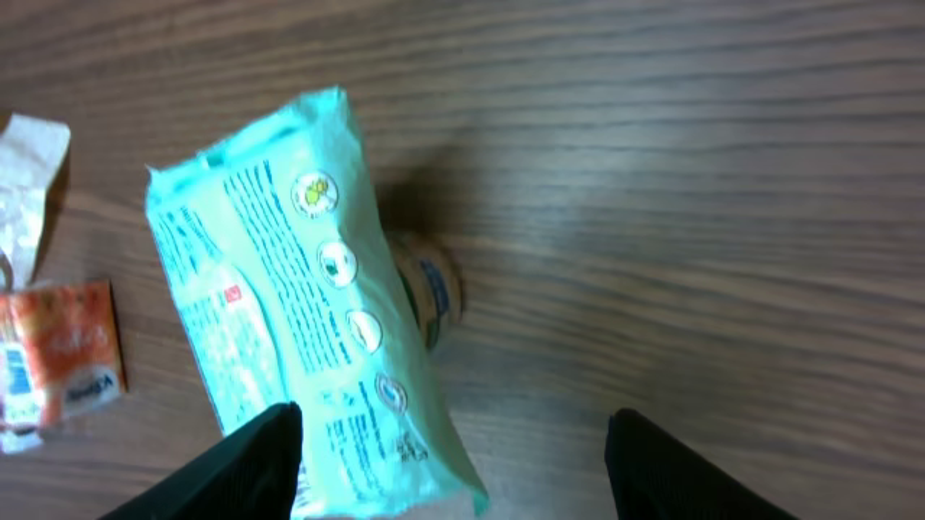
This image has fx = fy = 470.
Q: Vertically, in the gripper's view, how far is the snack bag at (286, 291) from the jaws' center line?
A: Up by 0.9 centimeters
Q: How far must the end effector move forward until its tips are level with the snack bag at (286, 291)?
A: 4.2 centimeters
Q: Exercise: find the lateral displacement from the fingertips to the snack bag at (286, 291).
A: Left by 4.8 centimeters
